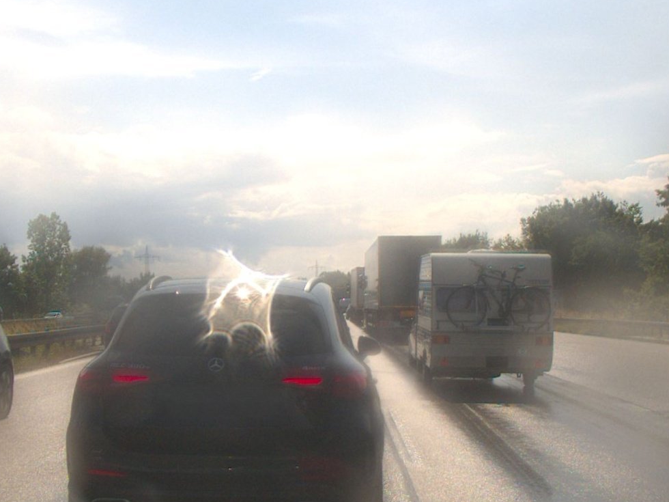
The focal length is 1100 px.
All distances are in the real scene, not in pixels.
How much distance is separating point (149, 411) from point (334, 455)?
1006 mm

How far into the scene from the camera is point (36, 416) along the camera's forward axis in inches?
572

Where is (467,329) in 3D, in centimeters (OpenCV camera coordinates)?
(229, 129, 1904)

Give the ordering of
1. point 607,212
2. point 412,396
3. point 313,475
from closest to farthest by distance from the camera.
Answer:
point 313,475 → point 412,396 → point 607,212

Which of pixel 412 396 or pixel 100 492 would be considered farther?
pixel 412 396

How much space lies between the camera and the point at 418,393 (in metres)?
18.8

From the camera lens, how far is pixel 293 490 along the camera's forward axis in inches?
225

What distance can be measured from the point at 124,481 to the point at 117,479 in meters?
0.07

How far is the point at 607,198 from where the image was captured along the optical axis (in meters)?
80.5

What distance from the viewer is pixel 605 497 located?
8.73 m

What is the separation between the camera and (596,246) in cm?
7357

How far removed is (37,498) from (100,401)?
3078mm

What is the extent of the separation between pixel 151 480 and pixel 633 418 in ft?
35.0

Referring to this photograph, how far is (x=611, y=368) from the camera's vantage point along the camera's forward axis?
2621cm

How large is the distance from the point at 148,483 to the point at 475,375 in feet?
47.4

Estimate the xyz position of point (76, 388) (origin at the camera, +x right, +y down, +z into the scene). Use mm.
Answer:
(-1385, 707, 5852)

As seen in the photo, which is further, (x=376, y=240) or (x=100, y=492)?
(x=376, y=240)

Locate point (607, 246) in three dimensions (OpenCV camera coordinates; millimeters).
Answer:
(18211, -251, 74496)

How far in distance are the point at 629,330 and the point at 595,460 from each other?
42.9 metres

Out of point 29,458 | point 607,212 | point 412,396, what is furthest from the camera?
point 607,212

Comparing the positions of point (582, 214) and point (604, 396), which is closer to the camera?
point (604, 396)

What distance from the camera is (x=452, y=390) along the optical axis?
19252 mm

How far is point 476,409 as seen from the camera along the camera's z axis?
19290mm
